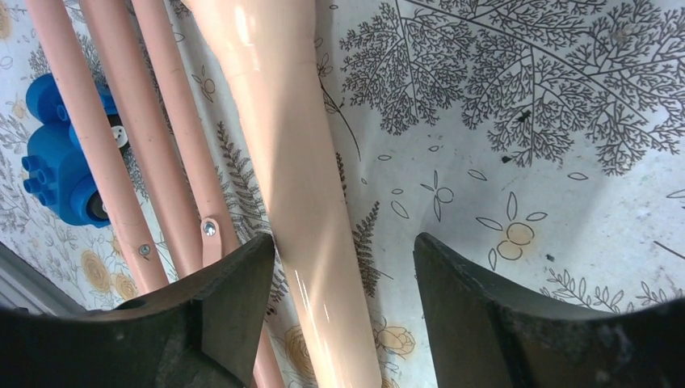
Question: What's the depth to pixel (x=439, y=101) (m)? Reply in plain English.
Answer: The camera is separated from pixel (x=439, y=101) by 0.134 m.

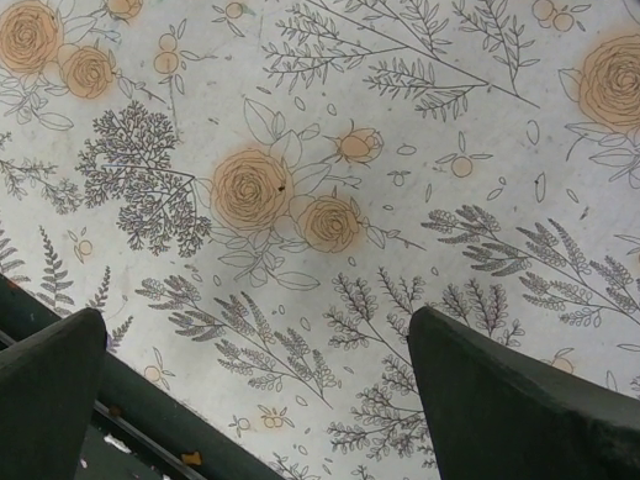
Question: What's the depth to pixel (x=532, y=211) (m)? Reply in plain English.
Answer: The camera is separated from pixel (x=532, y=211) by 0.248 m.

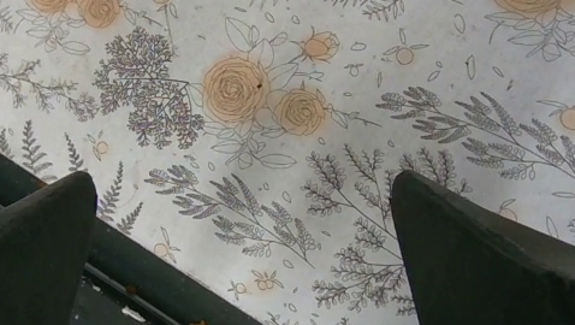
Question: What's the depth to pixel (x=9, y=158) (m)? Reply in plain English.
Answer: The camera is separated from pixel (x=9, y=158) by 0.325 m.

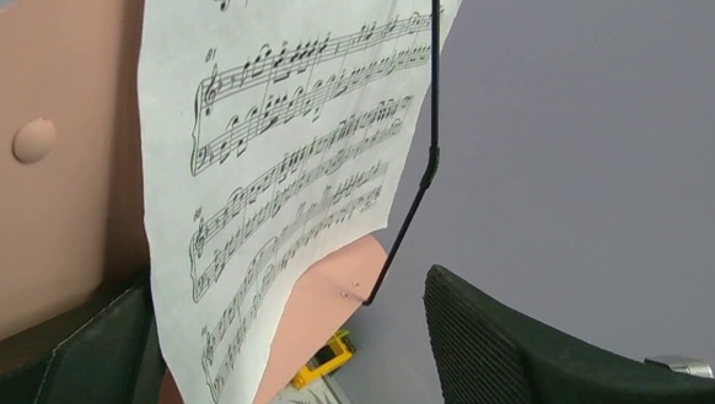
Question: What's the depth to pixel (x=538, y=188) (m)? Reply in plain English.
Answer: The camera is separated from pixel (x=538, y=188) by 0.703 m.

